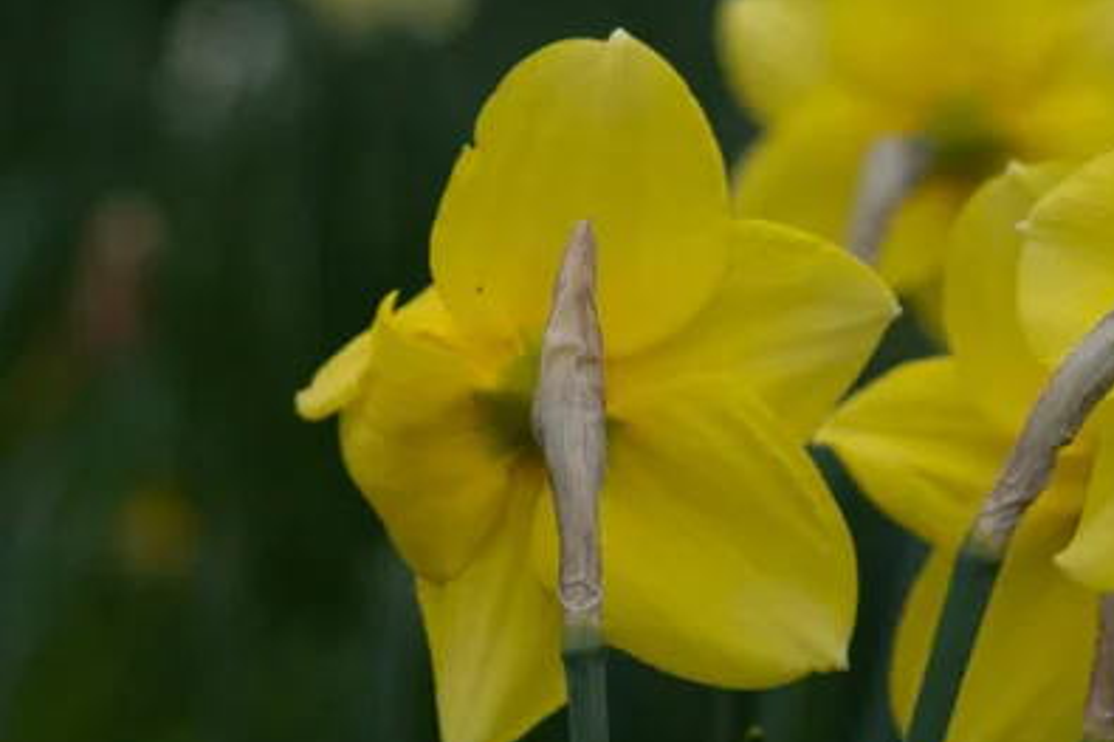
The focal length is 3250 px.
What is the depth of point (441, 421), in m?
0.403
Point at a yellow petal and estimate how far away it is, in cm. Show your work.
Location: (573, 176)
Edges: (475, 331), (681, 80)
Apparent size = √((681 − 475)² + (331 − 80)²) = 325 px
Actual size ≈ 4.0 cm
Depth = focal length × actual size / apparent size = 3250 × 4.0 / 325 = 40.0 cm
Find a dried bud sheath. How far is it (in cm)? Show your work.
Location: (573, 430)
Edges: (573, 232), (579, 633)
Apparent size = √((579 − 573)² + (633 − 232)²) = 401 px
Actual size ≈ 4.5 cm
Depth = focal length × actual size / apparent size = 3250 × 4.5 / 401 = 36.5 cm
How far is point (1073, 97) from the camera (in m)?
0.521
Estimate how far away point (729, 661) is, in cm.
39.5
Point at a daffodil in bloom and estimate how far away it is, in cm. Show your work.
Location: (669, 402)
Edges: (562, 701), (613, 35)
Apparent size = √((613 − 562)² + (701 − 35)²) = 668 px
Actual size ≈ 8.2 cm
Depth = focal length × actual size / apparent size = 3250 × 8.2 / 668 = 39.9 cm
